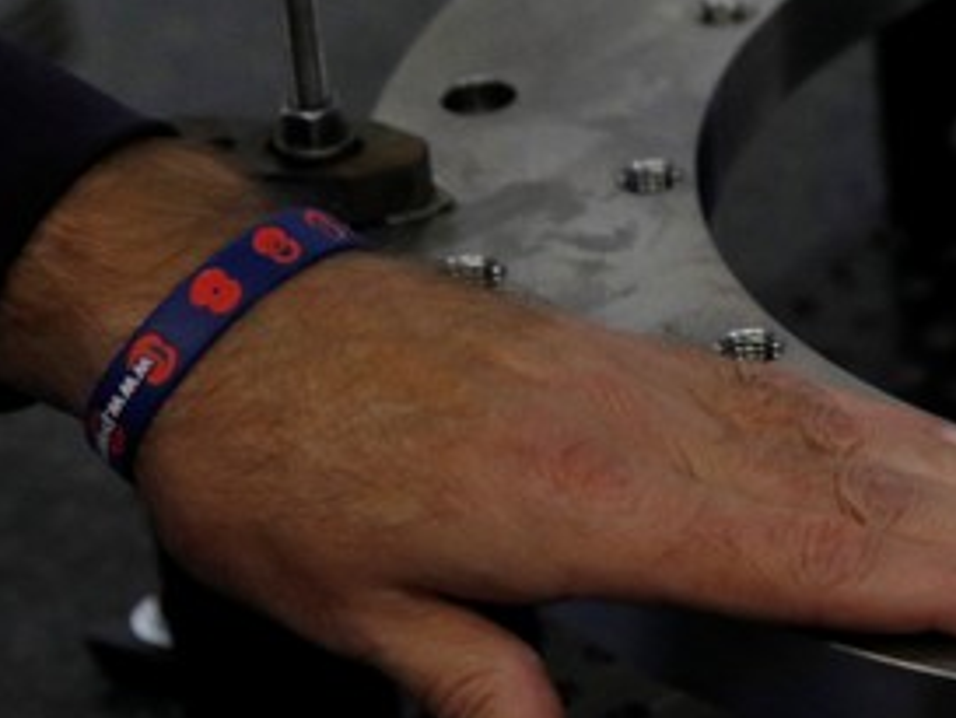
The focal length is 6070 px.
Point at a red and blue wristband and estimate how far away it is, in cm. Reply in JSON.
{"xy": [201, 323], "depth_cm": 110.5}
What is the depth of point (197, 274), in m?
1.110
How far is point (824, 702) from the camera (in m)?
1.070
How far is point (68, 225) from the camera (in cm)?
112.9
